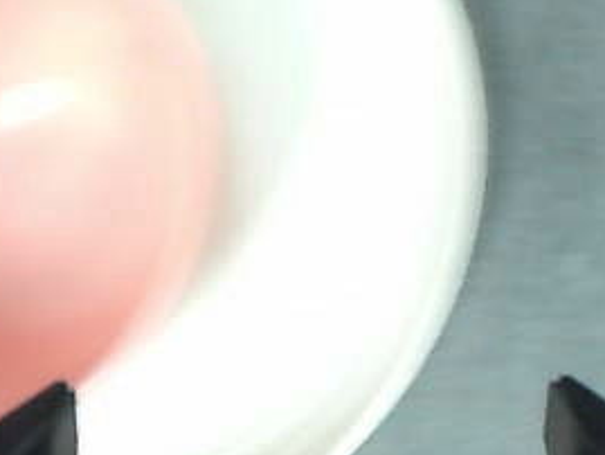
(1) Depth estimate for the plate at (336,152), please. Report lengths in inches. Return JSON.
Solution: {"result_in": 10.5}
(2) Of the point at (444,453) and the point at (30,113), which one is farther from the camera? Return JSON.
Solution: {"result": "point at (30,113)"}
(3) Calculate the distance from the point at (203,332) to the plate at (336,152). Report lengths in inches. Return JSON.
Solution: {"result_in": 2.3}
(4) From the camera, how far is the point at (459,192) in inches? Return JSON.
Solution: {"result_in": 9.7}
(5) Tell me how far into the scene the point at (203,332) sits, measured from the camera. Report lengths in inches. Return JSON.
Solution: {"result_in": 10.6}
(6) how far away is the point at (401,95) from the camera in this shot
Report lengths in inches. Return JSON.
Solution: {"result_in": 10.2}
